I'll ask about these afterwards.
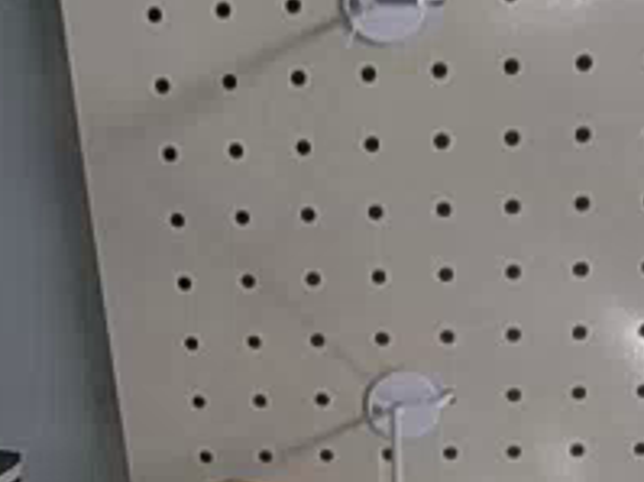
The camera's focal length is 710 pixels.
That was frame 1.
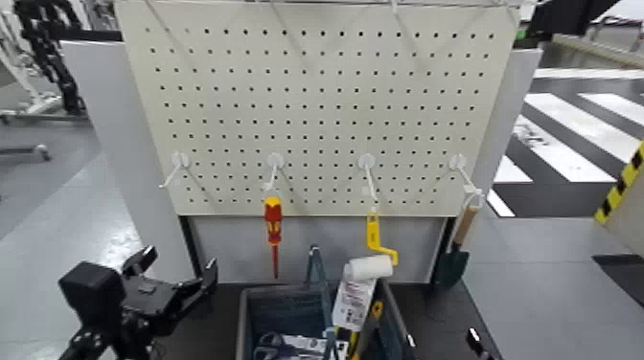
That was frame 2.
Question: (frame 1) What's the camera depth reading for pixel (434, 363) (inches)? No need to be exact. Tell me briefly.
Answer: Pixel (434, 363) sits 12 in from the camera.

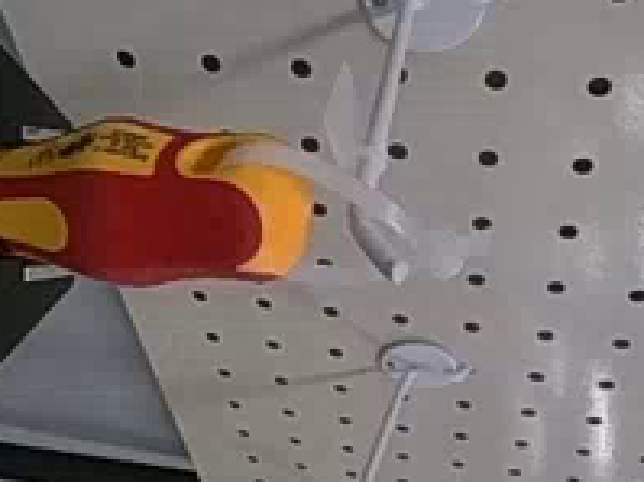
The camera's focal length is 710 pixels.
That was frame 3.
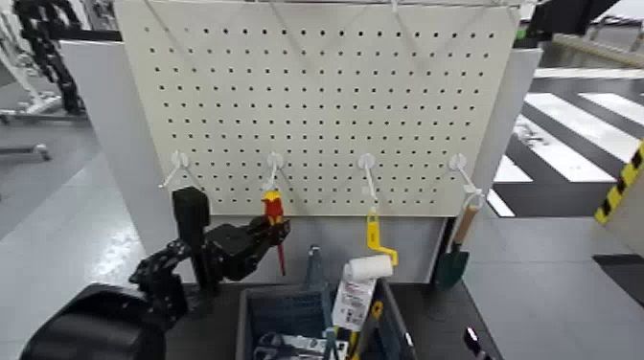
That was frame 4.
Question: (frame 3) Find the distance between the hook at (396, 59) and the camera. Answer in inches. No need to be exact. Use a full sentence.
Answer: The camera is separated from the hook at (396, 59) by 6 in.

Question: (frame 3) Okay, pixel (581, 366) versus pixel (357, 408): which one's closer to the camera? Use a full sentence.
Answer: Looking at pixel (581, 366) and pixel (357, 408), the camera sits closer to pixel (581, 366).

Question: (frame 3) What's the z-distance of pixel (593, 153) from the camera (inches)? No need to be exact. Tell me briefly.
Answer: The distance between the lens and pixel (593, 153) is 8 in.

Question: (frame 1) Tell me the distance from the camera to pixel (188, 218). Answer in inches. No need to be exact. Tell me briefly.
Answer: Pixel (188, 218) appears at a camera distance of 12 in.

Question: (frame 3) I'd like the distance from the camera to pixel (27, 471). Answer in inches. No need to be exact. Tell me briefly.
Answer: The camera sees pixel (27, 471) at a depth of 21 in.

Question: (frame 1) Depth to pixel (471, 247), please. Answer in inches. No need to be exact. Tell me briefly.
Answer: The scene depth at pixel (471, 247) is 12 in.

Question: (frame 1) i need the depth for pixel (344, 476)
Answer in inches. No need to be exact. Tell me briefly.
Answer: In camera coordinates, pixel (344, 476) has a depth of 13 in.

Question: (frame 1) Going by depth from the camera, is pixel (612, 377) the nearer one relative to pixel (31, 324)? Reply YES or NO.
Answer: YES.

